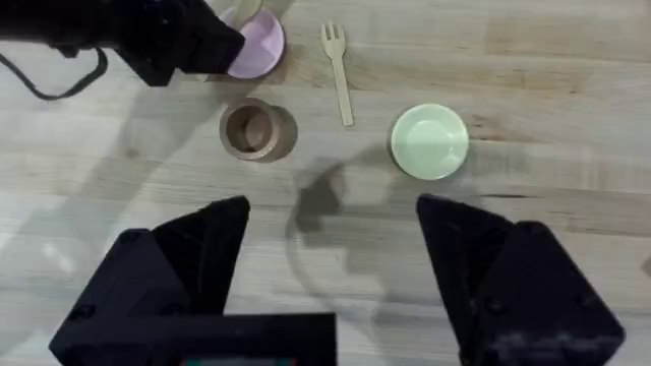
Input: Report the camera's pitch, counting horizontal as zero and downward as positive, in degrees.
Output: approximately 87 degrees
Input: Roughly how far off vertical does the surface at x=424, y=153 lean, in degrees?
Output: approximately 88 degrees
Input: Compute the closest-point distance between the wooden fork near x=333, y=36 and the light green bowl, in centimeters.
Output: approximately 4.1 centimeters
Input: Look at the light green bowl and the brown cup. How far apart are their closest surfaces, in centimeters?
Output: approximately 10.0 centimeters
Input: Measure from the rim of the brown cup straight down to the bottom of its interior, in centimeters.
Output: approximately 5.5 centimeters
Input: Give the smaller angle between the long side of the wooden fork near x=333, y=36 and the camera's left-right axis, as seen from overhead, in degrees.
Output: approximately 85 degrees
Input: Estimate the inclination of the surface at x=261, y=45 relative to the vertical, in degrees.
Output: approximately 83 degrees
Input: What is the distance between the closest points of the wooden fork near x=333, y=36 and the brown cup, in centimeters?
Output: approximately 4.9 centimeters
